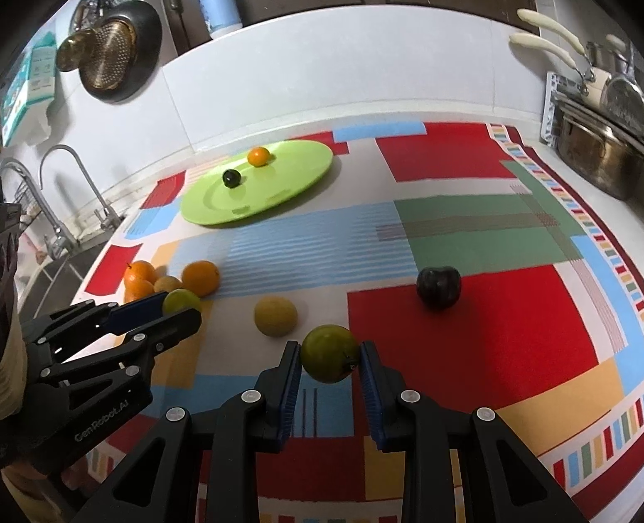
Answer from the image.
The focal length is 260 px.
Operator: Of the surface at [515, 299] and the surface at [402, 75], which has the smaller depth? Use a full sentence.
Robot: For the surface at [515, 299] versus the surface at [402, 75], closer to the camera is the surface at [515, 299].
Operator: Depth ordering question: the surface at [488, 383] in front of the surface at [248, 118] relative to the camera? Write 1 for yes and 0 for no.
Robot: 1
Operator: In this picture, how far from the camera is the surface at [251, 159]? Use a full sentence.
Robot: The estimated depth of the surface at [251, 159] from the camera is 36.3 centimeters.
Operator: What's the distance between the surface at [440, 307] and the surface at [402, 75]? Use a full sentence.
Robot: The actual distance between the surface at [440, 307] and the surface at [402, 75] is close to 39.4 centimeters.
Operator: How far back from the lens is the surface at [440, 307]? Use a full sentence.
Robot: The distance between the lens and the surface at [440, 307] is 14.9 centimeters.
